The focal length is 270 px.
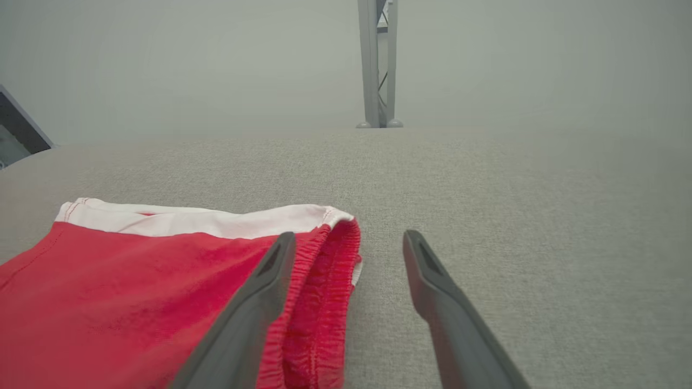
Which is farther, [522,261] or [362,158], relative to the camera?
[362,158]

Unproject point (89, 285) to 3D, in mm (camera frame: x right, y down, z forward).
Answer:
(-188, 51, 189)

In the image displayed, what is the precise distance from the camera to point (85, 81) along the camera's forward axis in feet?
2.112

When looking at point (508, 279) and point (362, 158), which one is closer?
point (508, 279)

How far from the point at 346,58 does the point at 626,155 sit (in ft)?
1.615

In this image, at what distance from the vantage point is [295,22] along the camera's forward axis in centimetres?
52.1

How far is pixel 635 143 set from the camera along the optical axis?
294 mm

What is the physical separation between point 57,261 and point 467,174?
374mm

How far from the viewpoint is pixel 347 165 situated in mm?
293

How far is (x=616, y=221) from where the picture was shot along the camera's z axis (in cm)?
20.6

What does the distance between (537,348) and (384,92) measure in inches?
23.04

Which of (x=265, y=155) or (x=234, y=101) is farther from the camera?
(x=234, y=101)

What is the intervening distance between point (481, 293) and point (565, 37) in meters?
0.586

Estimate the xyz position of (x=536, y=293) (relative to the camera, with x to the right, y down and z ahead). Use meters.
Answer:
(0.122, 0.050, 0.168)

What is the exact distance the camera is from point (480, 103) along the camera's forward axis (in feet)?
1.924

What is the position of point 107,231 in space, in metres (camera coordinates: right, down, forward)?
(-0.216, 0.014, 0.237)

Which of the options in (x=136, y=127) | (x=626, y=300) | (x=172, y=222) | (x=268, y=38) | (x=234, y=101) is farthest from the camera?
(x=136, y=127)

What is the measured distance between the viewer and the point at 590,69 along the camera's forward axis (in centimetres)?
50.3

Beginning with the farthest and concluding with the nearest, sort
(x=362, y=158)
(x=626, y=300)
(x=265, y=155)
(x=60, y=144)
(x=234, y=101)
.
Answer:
(x=60, y=144) > (x=234, y=101) > (x=265, y=155) > (x=362, y=158) > (x=626, y=300)

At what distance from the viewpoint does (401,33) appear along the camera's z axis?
51.8 centimetres

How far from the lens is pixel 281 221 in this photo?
200mm

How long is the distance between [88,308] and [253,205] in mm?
139

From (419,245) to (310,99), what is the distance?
612 millimetres
